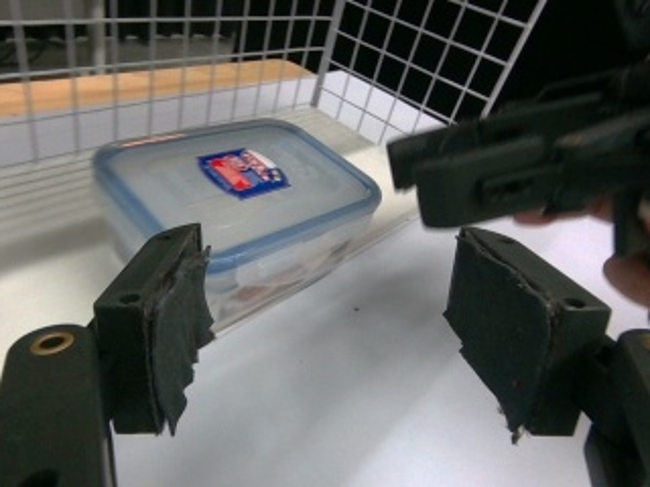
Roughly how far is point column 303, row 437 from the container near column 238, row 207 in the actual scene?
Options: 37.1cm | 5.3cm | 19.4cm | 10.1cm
10.1cm

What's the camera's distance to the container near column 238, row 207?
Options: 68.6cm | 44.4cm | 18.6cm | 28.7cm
18.6cm

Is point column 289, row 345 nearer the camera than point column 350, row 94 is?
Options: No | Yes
Yes

